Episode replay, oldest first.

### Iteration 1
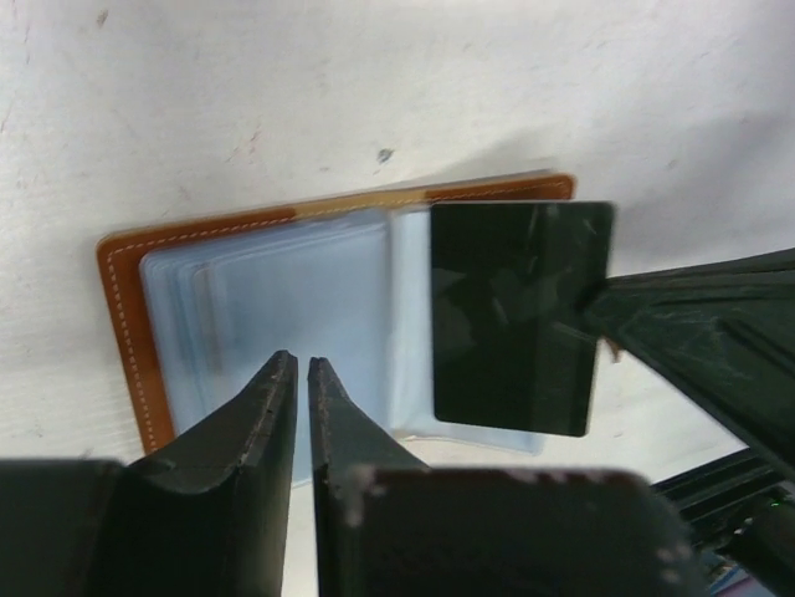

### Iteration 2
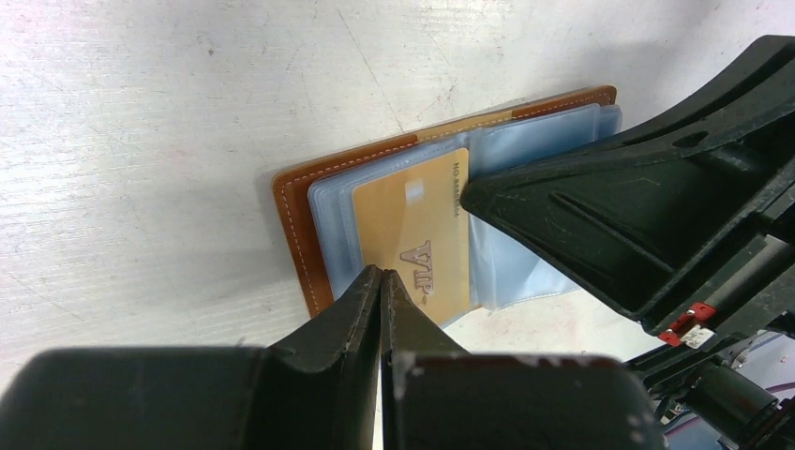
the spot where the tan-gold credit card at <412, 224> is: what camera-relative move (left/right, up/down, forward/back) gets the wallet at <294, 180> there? right 4.3 cm; down 1.5 cm; forward 2.2 cm
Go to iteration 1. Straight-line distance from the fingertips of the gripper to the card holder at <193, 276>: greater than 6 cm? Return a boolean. false
